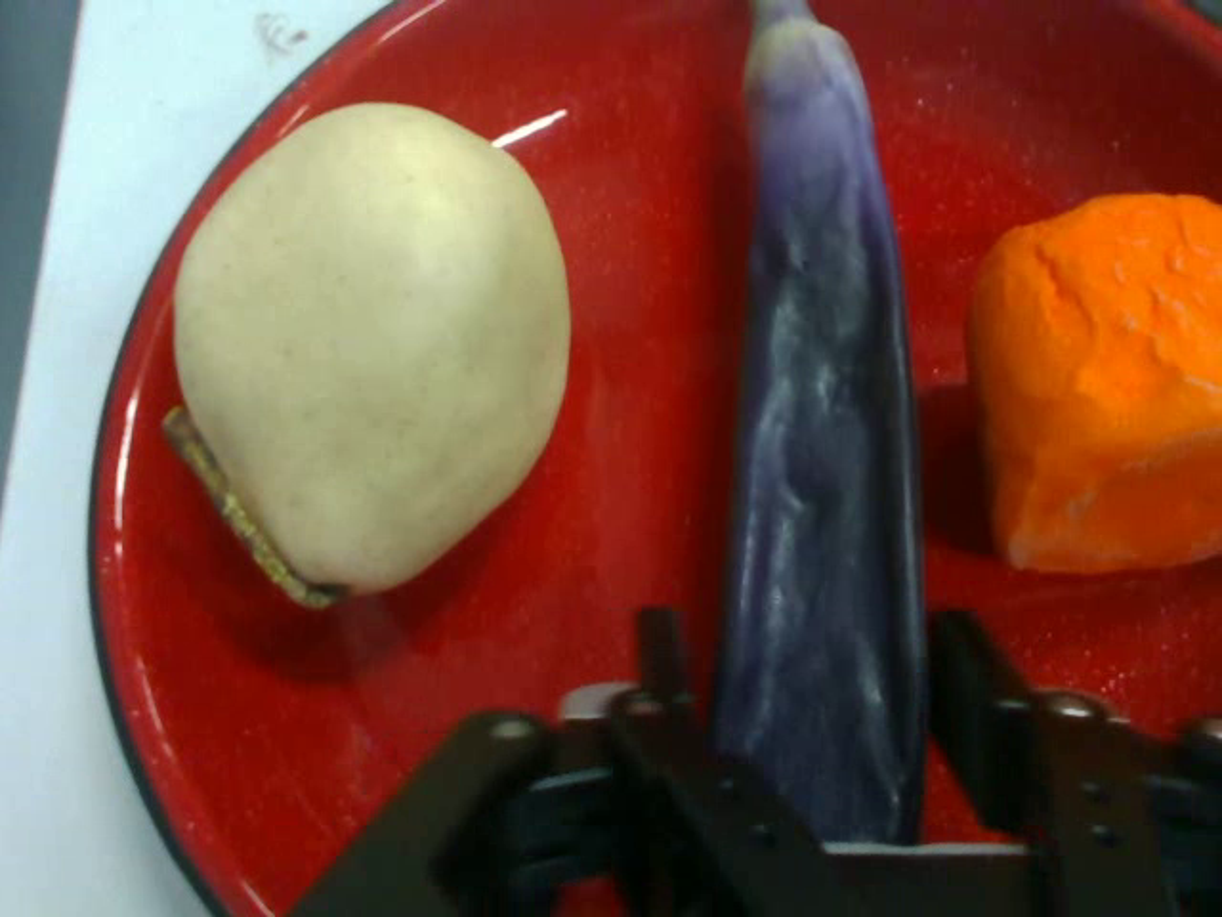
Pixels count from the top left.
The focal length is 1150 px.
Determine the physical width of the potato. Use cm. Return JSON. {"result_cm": 7.7}
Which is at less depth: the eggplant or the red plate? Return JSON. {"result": "eggplant"}
